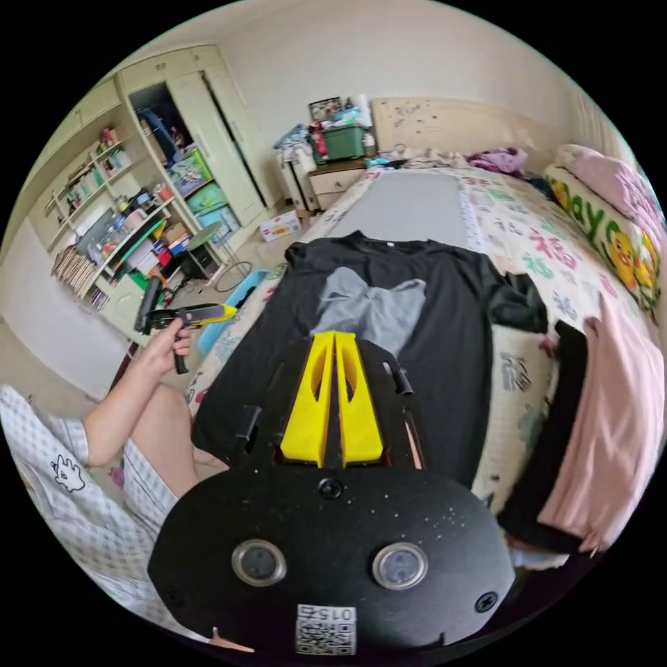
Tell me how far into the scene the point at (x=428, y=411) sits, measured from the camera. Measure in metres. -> 0.262
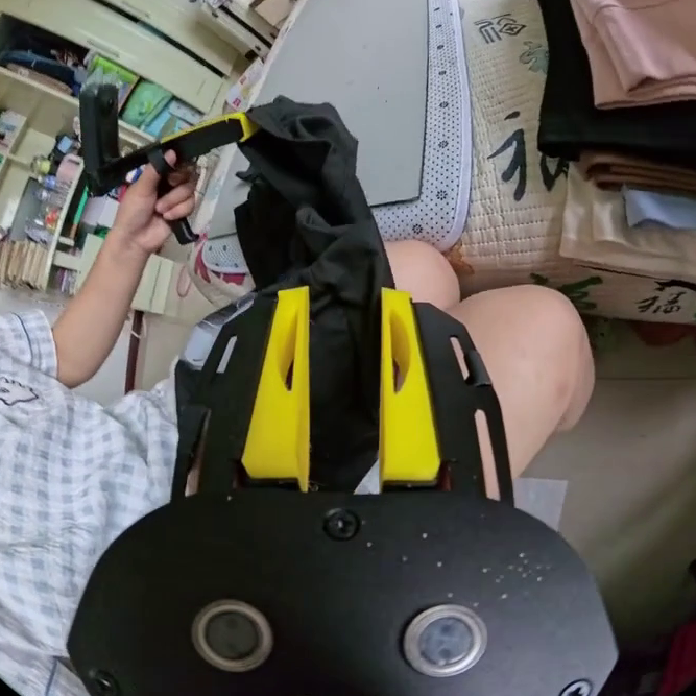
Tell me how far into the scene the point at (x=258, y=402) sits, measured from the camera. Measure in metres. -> 0.075
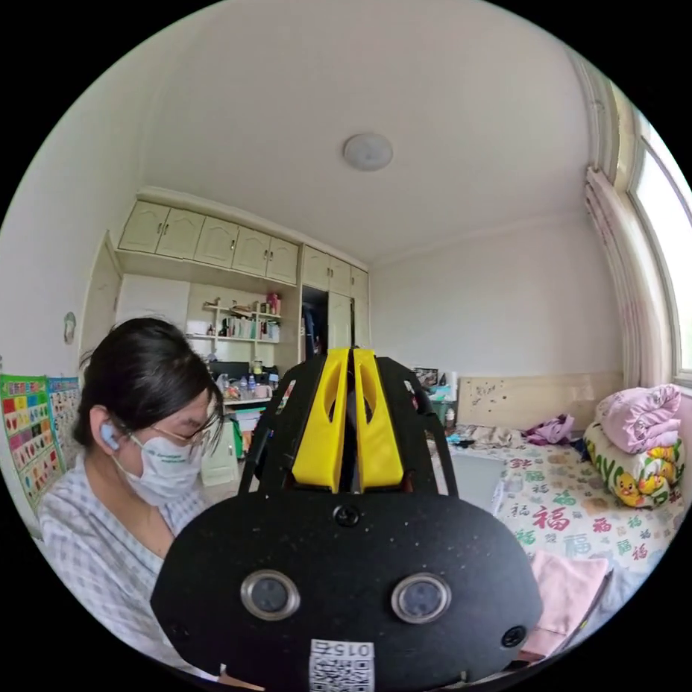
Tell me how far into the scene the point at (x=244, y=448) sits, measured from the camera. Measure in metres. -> 2.088
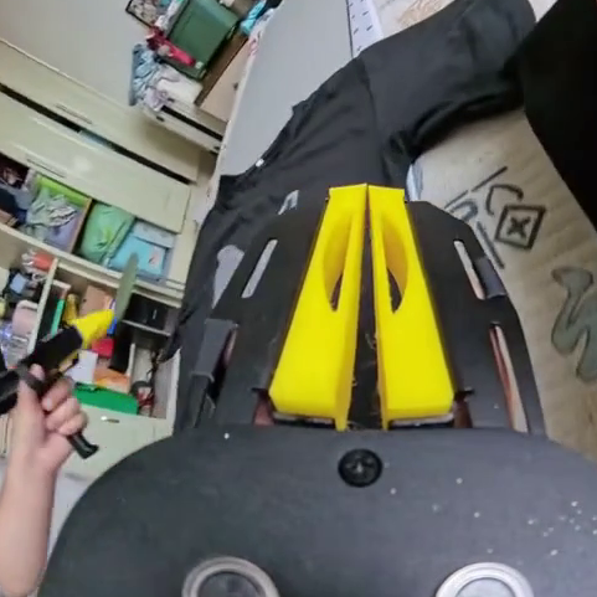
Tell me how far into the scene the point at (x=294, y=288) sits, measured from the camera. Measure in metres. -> 0.085
